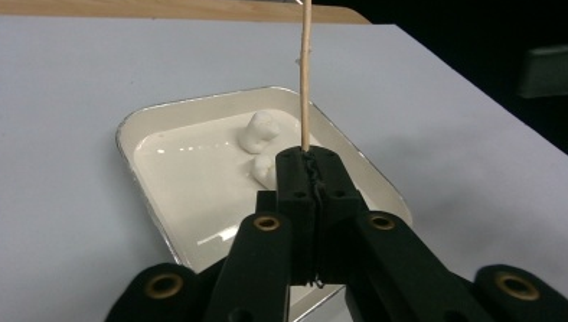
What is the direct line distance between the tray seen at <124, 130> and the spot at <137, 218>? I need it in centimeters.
5.3
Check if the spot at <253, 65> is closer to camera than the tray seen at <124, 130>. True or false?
False
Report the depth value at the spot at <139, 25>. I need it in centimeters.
28.6
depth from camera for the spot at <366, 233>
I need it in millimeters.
70
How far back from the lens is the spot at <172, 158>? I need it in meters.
0.195
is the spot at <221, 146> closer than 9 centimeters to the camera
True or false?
False
